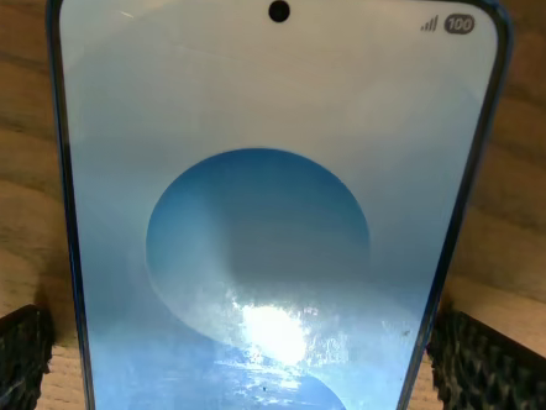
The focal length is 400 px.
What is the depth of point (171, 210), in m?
0.077
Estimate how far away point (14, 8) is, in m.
0.073
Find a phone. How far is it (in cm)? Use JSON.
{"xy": [276, 99], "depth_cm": 7.0}
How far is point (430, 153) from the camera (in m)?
0.073
